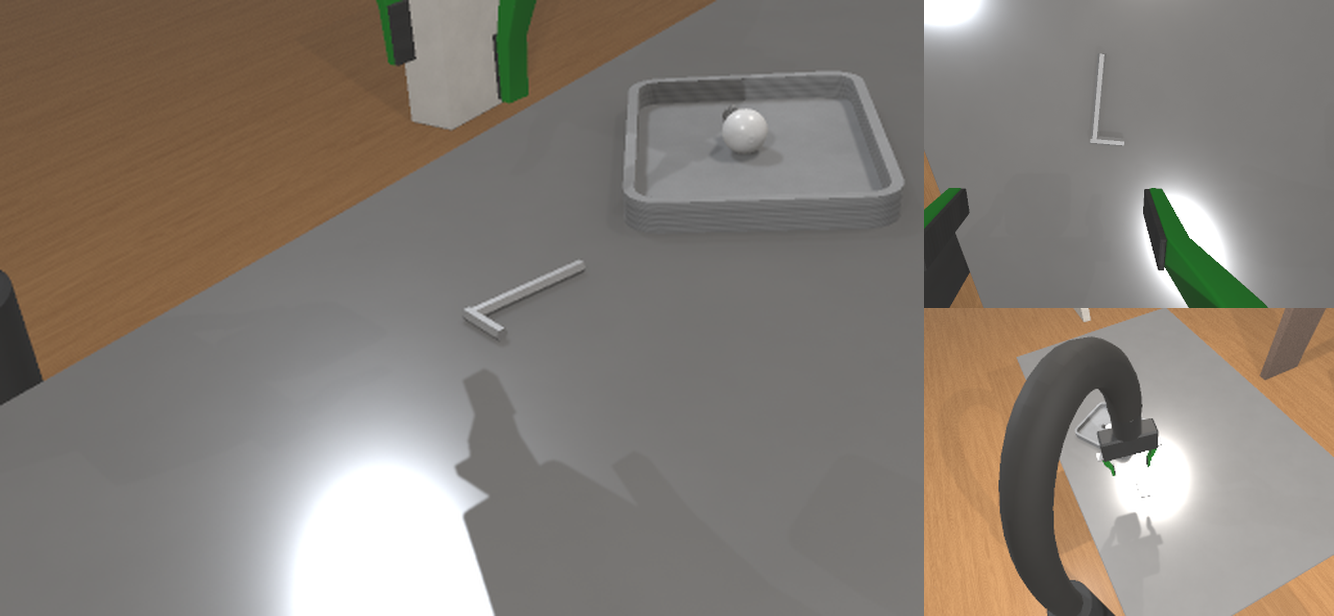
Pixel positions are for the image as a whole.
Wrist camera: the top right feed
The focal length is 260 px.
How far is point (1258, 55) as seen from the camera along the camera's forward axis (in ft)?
0.67

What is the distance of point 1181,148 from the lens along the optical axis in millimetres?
228

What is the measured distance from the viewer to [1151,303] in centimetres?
29.3

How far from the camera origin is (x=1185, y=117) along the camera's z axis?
8.55 inches

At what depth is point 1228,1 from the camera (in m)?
0.18

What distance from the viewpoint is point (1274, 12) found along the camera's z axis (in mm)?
192

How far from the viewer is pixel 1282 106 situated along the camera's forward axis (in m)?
0.22

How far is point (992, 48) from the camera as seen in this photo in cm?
17.9

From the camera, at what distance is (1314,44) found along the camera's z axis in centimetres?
20.4
